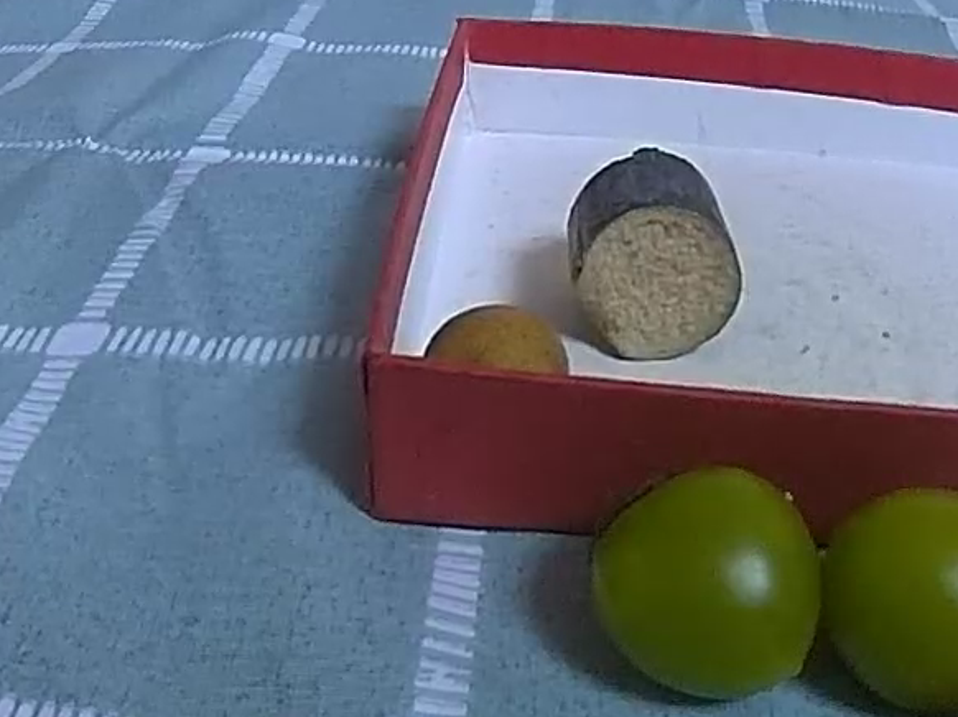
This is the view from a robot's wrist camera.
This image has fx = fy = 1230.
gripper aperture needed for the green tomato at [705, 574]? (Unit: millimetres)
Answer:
33 mm.
